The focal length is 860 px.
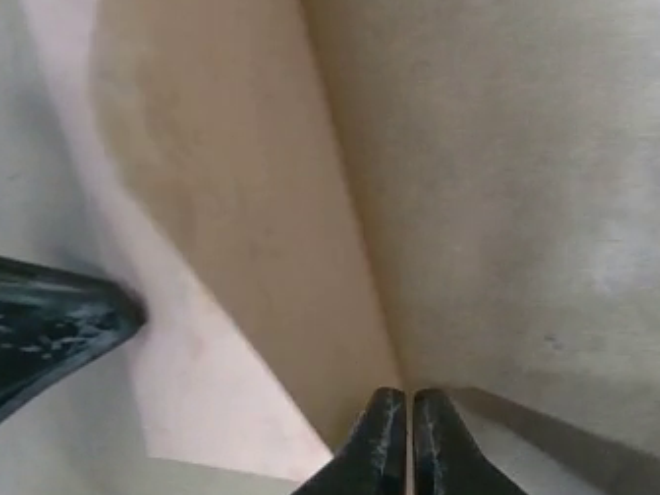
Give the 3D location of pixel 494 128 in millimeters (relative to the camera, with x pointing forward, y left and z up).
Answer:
(135, -26, 19)

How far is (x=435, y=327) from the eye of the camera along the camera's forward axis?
155mm

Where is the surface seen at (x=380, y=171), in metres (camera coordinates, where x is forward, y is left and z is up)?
(0.157, -0.009, 0.014)

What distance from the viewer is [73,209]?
0.255m

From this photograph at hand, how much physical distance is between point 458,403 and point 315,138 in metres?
0.056

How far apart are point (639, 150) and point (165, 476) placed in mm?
182

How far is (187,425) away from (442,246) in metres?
0.113

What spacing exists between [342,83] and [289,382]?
62 millimetres

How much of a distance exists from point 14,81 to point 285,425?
0.136m

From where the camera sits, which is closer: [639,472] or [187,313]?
[639,472]

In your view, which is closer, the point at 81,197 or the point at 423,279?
the point at 423,279

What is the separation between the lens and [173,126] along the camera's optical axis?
18.3cm

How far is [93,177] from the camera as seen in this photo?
24.0 centimetres

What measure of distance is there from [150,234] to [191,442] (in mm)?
58

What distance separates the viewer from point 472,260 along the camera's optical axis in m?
0.145

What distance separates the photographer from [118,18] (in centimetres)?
20.1

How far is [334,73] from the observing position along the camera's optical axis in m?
0.160

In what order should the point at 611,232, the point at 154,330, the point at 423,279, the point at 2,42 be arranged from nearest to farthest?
the point at 611,232
the point at 423,279
the point at 154,330
the point at 2,42

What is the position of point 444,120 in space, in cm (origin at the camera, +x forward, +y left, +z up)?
(14.3, -1.9, 2.1)

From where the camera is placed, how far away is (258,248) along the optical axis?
17.2 centimetres

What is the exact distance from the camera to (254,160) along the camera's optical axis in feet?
0.557

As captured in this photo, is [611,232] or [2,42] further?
[2,42]

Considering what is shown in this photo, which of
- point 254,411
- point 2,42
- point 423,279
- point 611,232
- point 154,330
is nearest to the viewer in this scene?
point 611,232
